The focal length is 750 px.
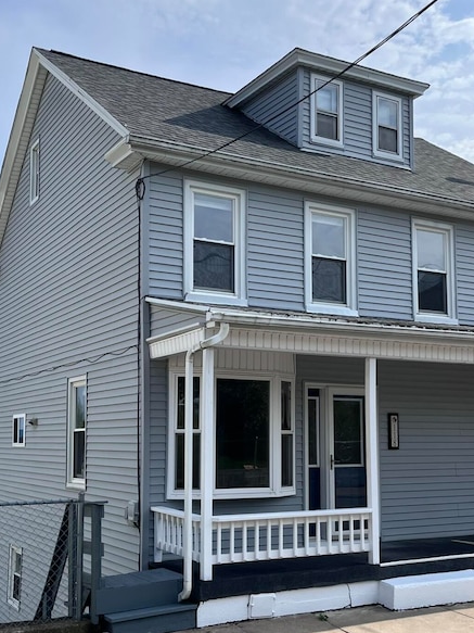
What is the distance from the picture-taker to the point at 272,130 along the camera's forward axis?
12488 millimetres

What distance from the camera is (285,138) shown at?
12.2 metres

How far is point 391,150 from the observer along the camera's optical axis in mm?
12916

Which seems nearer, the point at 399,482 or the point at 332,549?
the point at 332,549

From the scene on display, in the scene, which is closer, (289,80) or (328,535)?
(328,535)

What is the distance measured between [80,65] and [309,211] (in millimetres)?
4977

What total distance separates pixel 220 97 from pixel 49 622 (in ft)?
32.7

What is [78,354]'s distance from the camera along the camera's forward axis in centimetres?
1156

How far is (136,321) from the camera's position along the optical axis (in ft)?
31.3

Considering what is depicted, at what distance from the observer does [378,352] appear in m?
8.84

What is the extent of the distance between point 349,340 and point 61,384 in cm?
556

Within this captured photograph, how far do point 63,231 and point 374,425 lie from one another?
21.4 ft

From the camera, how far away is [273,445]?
9767mm

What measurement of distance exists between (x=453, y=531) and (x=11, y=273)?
9903 millimetres

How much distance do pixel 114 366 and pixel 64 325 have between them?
97.9 inches

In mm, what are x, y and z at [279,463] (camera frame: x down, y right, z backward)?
(1928, 557, -9801)

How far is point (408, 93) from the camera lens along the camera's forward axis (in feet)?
43.0

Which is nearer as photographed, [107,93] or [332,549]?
[332,549]

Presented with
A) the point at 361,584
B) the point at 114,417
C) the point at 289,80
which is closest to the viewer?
the point at 361,584

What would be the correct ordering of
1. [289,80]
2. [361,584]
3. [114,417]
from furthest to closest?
[289,80]
[114,417]
[361,584]

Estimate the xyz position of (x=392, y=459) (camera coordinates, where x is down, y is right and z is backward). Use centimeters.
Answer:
(216, 234, -1121)

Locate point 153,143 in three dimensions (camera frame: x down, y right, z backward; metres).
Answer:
(-2.09, -1.01, -9.26)

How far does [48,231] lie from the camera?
43.5ft
